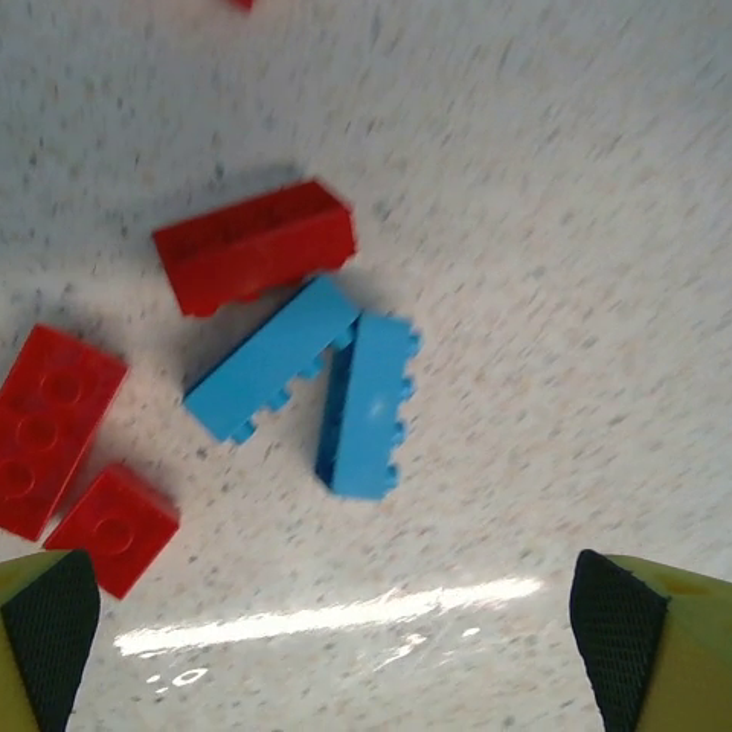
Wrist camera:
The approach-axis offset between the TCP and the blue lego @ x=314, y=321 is 11.5 centimeters.
